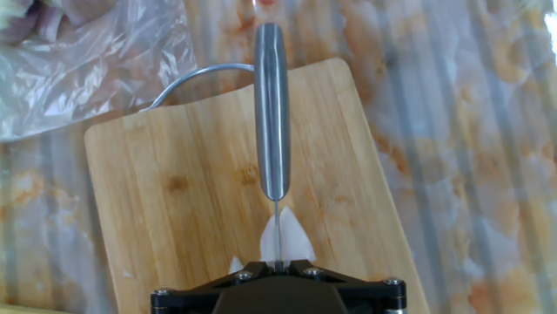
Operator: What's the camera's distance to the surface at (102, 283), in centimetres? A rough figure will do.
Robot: About 34 centimetres.
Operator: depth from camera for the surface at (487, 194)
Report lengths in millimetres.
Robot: About 328 millimetres.
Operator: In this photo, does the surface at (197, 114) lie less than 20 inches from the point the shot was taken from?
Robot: Yes.
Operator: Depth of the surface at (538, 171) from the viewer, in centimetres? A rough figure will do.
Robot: About 33 centimetres.
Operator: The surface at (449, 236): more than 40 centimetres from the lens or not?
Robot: No.
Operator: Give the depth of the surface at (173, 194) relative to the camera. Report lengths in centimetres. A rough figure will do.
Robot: About 33 centimetres.
